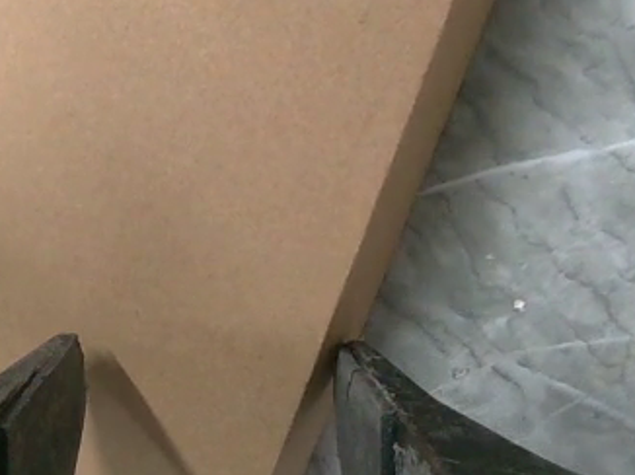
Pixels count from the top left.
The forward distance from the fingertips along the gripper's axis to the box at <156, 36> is 4.3cm.
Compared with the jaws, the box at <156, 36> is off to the left.
